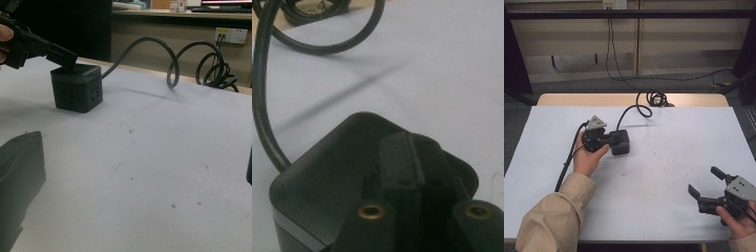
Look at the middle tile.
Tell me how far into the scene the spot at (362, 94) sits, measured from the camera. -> Roughly 238 mm
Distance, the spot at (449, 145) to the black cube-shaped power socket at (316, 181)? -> Roughly 123 mm
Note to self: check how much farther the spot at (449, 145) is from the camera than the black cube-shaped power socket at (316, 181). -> Roughly 103 mm
